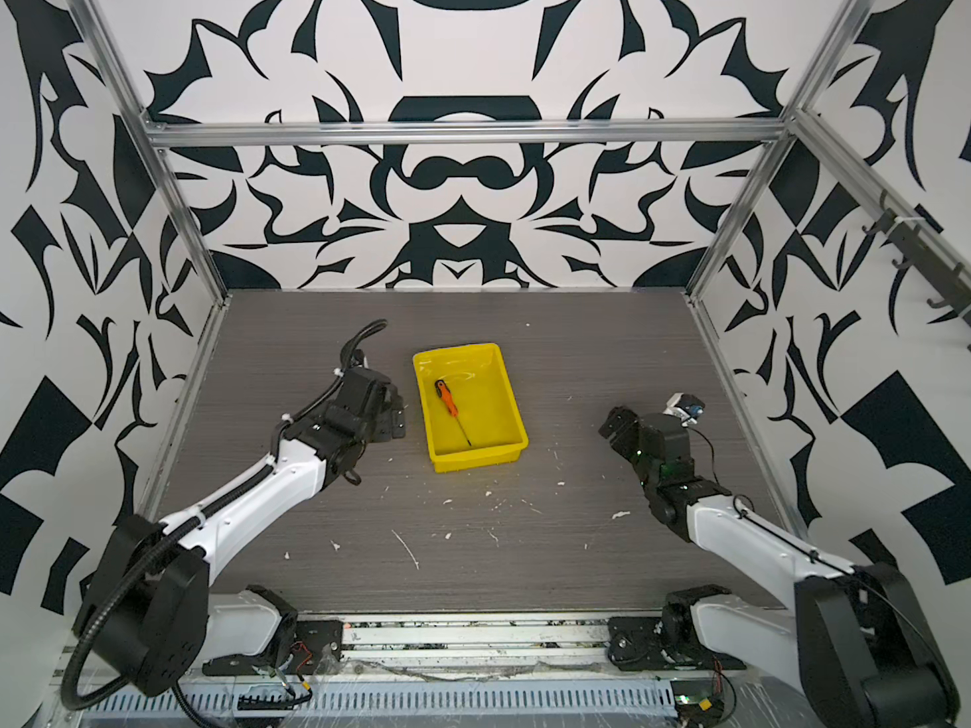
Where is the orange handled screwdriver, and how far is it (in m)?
(440, 387), 1.030 m
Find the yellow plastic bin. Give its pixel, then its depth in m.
(471, 417), 1.019 m
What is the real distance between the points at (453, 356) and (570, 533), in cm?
40.5
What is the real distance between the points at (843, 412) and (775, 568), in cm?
47.9
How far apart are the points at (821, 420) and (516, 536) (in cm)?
56.5
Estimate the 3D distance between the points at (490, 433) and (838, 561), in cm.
58.3
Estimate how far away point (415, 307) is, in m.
1.237
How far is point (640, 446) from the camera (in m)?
0.729
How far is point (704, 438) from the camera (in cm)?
77.5
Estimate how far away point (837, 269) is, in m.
0.846
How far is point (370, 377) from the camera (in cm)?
66.9
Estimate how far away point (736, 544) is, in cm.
55.4
